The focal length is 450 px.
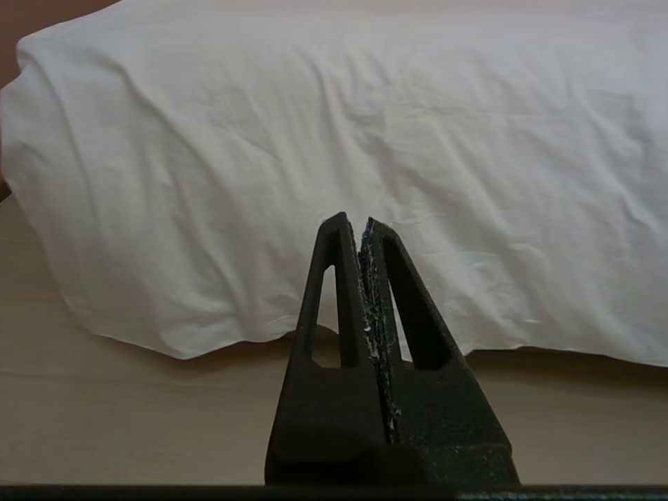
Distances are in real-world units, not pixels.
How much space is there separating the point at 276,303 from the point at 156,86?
0.344 meters

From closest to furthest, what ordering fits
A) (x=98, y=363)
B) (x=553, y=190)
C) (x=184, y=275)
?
(x=553, y=190) < (x=184, y=275) < (x=98, y=363)

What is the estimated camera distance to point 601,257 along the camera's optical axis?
584 mm

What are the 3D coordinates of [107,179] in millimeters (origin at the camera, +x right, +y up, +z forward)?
(-317, 100, 621)

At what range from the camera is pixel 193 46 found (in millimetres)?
585

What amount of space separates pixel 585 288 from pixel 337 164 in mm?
371

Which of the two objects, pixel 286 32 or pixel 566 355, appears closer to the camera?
pixel 286 32

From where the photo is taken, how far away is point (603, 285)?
23.69 inches

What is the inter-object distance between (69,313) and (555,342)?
3.211ft

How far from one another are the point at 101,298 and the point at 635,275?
811mm

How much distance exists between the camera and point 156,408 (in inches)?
32.11

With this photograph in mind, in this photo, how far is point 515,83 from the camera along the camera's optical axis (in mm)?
547

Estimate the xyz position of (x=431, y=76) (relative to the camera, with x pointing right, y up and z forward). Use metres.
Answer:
(0.119, 0.215, 0.552)

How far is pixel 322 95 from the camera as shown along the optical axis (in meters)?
0.562

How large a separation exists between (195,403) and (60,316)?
0.412 meters

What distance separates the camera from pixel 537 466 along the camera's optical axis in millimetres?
746

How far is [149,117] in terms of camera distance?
23.30 inches

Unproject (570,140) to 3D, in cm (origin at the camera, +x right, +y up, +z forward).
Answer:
(28.7, 13.4, 54.5)

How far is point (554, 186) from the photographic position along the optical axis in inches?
21.87

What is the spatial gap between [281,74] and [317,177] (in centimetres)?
13.8

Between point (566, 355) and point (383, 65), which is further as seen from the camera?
point (566, 355)

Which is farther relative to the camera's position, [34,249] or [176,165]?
[34,249]

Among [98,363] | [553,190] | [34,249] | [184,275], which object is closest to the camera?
[553,190]
